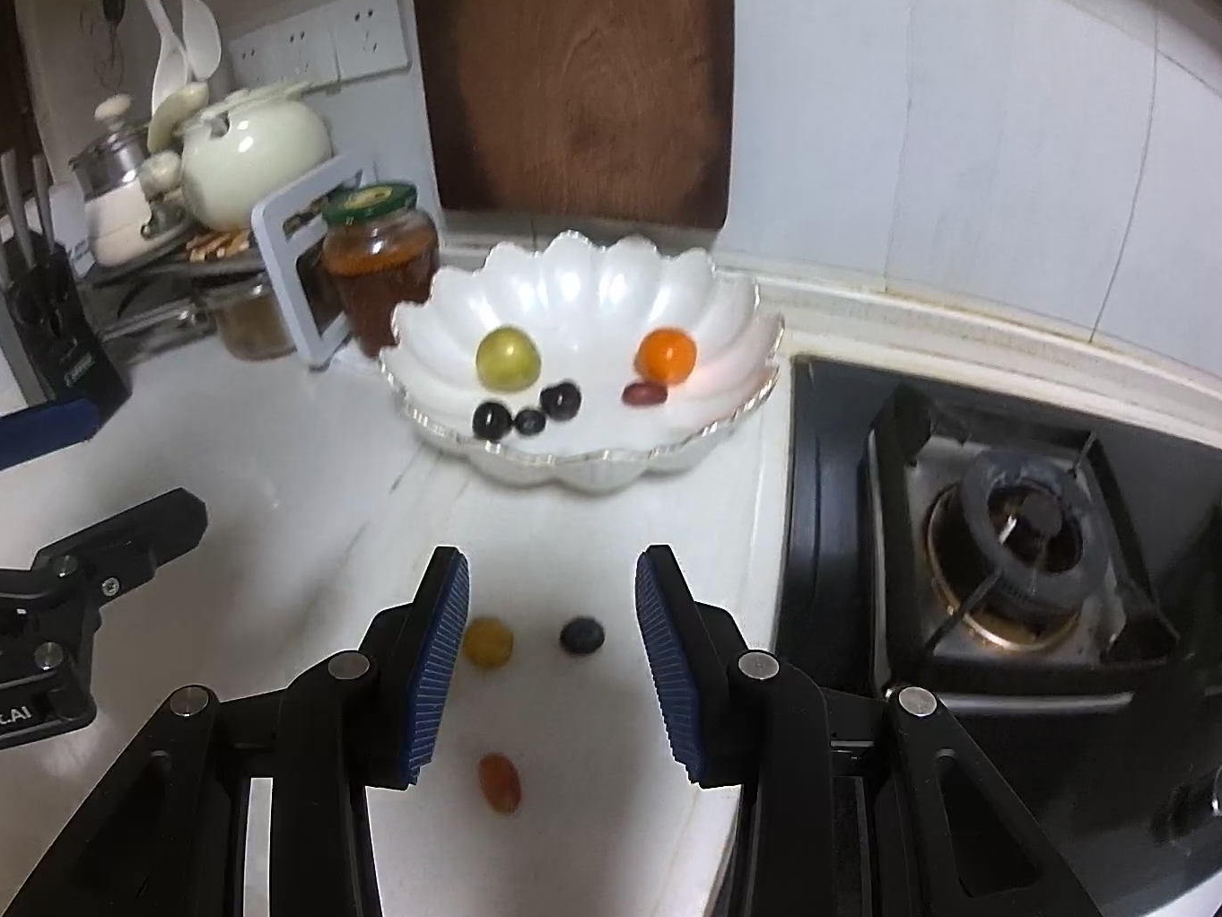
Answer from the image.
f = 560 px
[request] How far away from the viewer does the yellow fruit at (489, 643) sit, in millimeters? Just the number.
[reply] 252
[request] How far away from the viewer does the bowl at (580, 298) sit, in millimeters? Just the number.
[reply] 485
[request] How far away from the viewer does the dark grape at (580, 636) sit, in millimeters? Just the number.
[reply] 259
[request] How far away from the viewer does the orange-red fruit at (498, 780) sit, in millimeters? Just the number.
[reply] 203
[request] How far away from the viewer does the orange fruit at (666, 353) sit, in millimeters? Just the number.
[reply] 392
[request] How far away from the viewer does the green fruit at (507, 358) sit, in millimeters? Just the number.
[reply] 394
